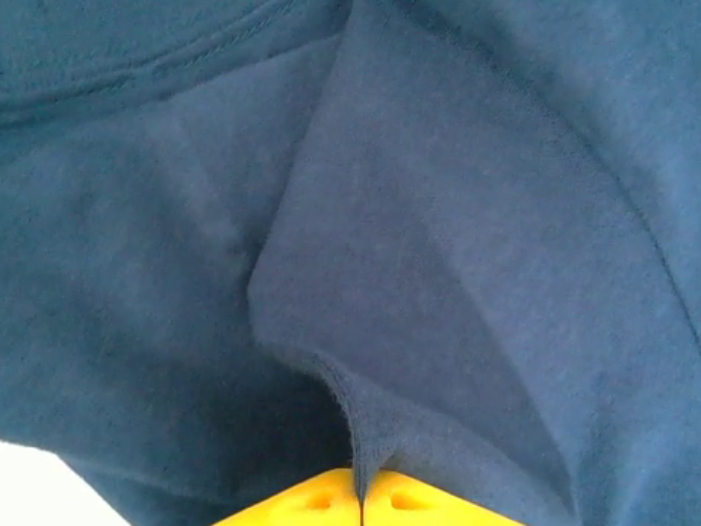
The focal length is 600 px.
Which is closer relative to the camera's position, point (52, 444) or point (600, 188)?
point (52, 444)

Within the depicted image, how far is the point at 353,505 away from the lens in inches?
3.00

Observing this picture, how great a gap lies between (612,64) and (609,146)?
0.018 meters

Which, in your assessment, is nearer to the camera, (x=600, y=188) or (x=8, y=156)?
(x=8, y=156)

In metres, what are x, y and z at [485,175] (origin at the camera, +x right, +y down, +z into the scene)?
(0.031, -0.020, 0.135)

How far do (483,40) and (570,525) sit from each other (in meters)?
0.122

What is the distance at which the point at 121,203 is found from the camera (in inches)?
4.49

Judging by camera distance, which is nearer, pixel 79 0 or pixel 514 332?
pixel 79 0

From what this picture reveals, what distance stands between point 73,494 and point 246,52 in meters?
0.103

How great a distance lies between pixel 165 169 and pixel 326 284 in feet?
0.131

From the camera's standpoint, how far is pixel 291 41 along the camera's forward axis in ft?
0.419

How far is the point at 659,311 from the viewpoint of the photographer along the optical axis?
0.491ft

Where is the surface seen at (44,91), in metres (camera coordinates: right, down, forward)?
(-0.056, -0.031, 0.110)

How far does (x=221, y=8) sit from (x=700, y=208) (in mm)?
119

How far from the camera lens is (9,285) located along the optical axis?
4.08 inches

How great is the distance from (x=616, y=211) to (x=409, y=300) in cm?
5.5

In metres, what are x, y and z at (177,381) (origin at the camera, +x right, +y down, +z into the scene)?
(-0.035, 0.024, 0.121)

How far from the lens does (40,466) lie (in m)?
0.127

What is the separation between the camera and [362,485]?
0.081m

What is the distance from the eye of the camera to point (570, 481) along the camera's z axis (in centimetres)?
15.2

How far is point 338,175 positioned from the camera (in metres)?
0.127

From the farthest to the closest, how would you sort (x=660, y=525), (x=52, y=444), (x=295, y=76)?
1. (x=660, y=525)
2. (x=295, y=76)
3. (x=52, y=444)

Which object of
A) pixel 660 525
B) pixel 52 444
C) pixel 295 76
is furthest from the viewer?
pixel 660 525
